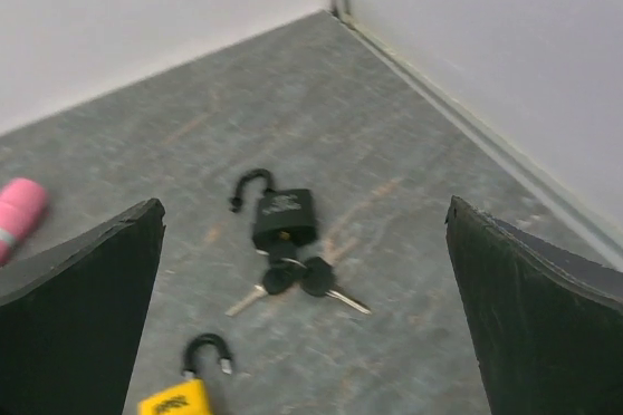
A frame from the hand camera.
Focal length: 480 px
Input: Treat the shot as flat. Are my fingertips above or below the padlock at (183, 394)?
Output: above
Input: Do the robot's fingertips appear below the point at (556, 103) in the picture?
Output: yes
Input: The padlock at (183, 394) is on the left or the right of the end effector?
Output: left
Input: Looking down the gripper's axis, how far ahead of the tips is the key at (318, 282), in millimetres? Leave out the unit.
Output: 81
